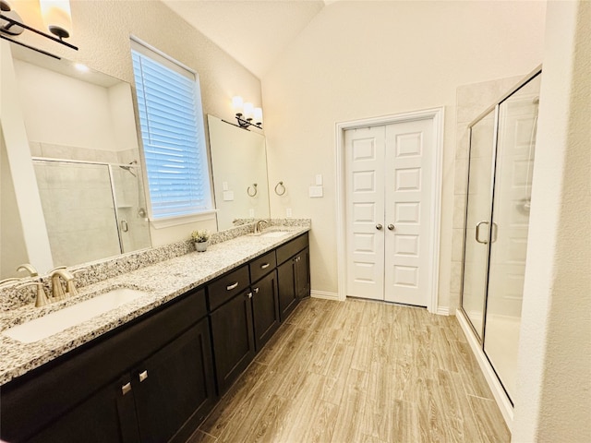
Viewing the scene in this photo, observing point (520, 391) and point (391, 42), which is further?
point (391, 42)

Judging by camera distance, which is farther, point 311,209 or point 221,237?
point 311,209

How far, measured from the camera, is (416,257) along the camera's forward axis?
265 cm

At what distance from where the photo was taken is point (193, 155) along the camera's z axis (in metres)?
2.17

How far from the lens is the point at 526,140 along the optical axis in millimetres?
1917

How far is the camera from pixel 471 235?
90.8 inches

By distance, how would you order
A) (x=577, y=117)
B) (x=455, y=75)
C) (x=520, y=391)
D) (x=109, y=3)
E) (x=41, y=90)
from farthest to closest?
(x=455, y=75)
(x=109, y=3)
(x=41, y=90)
(x=520, y=391)
(x=577, y=117)

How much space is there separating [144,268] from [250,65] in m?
2.37

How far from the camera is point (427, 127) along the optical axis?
2.43m

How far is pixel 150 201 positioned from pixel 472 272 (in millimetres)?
2835

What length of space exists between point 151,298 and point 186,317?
9.0 inches

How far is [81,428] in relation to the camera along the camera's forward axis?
0.83m

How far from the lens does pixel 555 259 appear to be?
30.4 inches

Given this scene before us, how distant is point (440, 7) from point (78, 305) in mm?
3460

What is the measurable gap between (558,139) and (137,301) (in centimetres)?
168

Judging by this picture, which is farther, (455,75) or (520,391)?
(455,75)

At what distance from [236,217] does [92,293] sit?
1.48 metres

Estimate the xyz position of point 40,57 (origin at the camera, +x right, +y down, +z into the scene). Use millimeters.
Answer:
(-1263, -811, 1202)

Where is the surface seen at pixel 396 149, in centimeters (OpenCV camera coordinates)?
(107, -76, 256)

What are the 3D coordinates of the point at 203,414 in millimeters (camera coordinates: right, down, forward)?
(-518, 1090, 1370)

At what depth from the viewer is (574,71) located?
709 mm

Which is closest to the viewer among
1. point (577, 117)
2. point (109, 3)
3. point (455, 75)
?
point (577, 117)

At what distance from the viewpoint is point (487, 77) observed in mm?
2154
